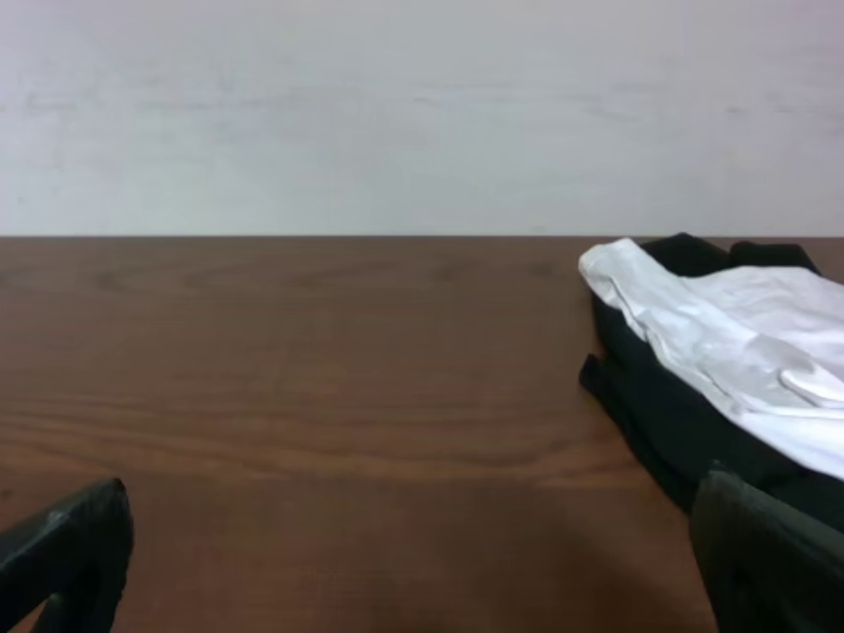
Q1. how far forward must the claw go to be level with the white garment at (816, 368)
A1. 0.226 m

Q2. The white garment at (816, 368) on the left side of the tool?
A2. no

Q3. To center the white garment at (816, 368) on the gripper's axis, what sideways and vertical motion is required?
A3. right 0.245 m / down 0.100 m

